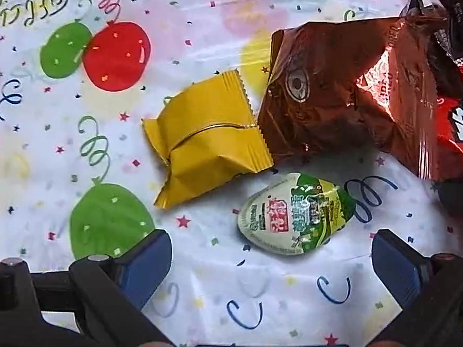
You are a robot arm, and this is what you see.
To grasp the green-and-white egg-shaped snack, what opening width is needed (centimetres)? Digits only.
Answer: 4.4
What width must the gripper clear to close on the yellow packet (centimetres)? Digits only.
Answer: 5.0
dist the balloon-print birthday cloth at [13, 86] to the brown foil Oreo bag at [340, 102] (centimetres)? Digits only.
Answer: 18.9
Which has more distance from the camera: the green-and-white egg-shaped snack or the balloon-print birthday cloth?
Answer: balloon-print birthday cloth
